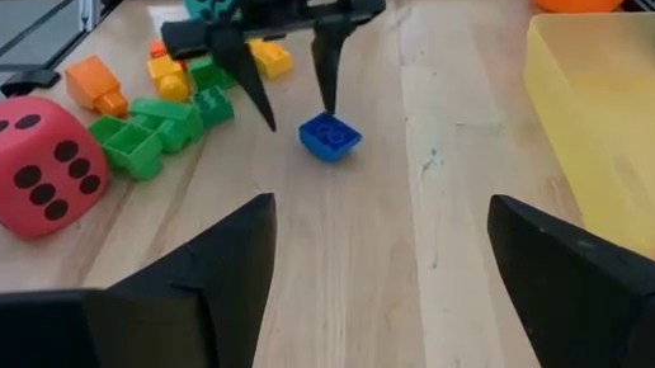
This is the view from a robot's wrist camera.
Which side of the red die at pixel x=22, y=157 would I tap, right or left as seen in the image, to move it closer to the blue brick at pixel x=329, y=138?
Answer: left
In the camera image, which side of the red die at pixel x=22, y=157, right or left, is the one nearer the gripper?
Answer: right
